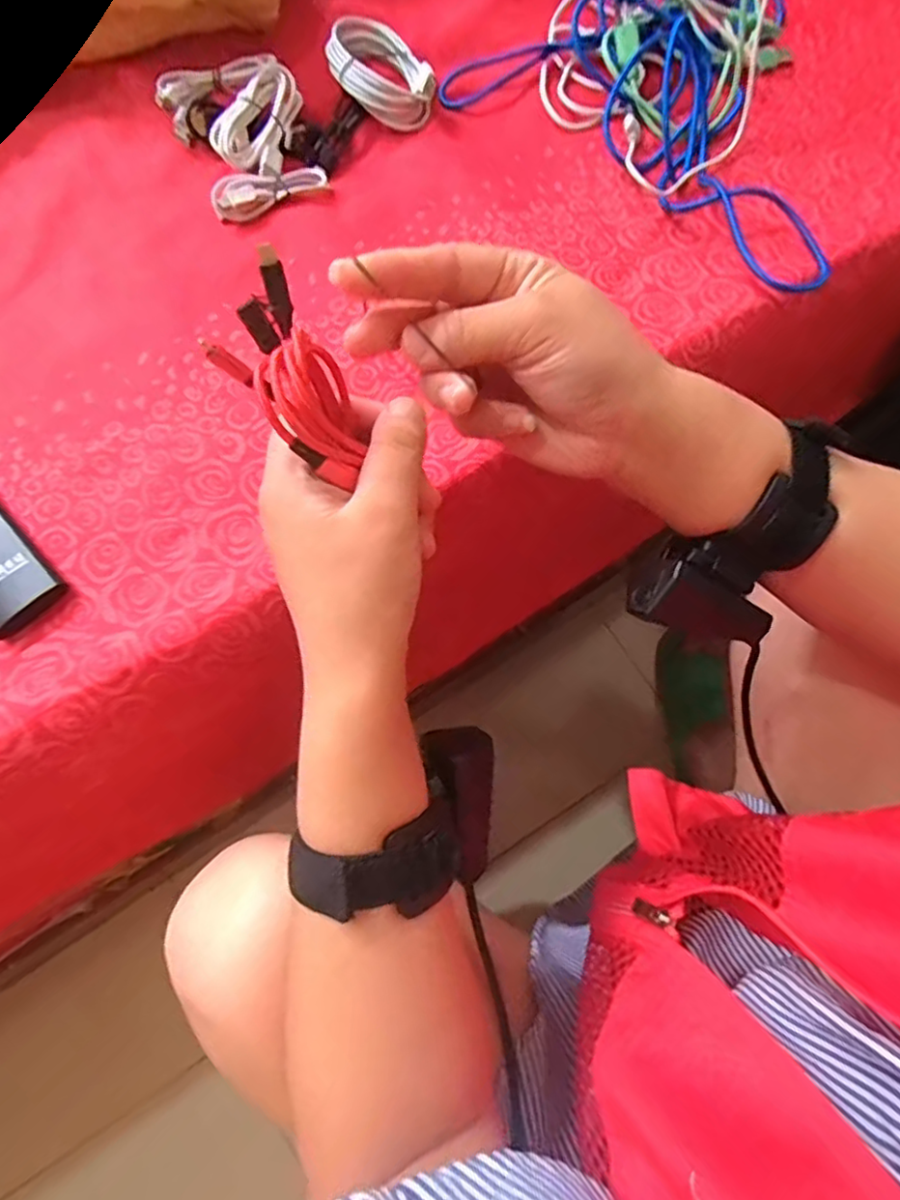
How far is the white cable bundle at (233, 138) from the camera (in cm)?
41.0
